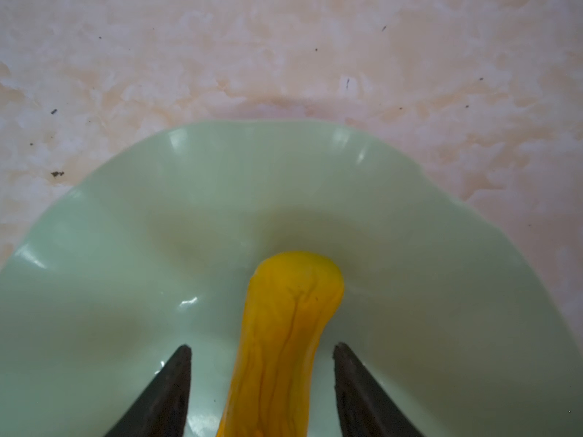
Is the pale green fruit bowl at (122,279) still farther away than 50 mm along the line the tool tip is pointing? Nope.
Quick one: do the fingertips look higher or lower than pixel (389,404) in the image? The fingertips are higher in the image.
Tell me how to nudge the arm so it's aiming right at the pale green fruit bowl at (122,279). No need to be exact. Adjust 66 mm left and 8 mm up.
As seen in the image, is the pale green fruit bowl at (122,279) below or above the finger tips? The pale green fruit bowl at (122,279) appears above the finger tips in the image.
